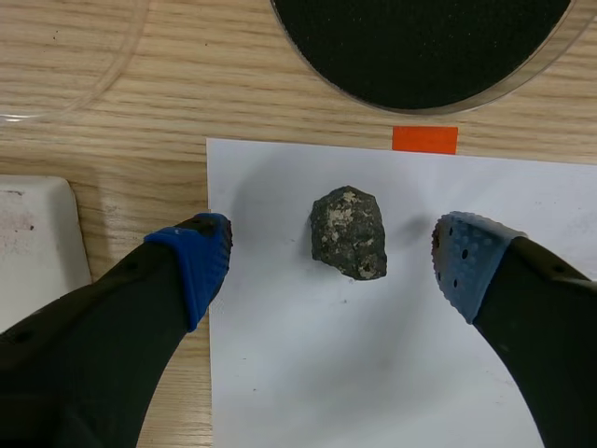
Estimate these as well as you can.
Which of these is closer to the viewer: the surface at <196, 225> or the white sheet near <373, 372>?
the surface at <196, 225>
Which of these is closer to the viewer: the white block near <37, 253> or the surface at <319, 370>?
the white block near <37, 253>
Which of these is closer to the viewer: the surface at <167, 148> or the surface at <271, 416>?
the surface at <167, 148>
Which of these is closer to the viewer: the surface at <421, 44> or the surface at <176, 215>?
the surface at <421, 44>
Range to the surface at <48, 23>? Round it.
10 cm
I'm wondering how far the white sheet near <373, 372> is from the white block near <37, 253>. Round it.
13 cm
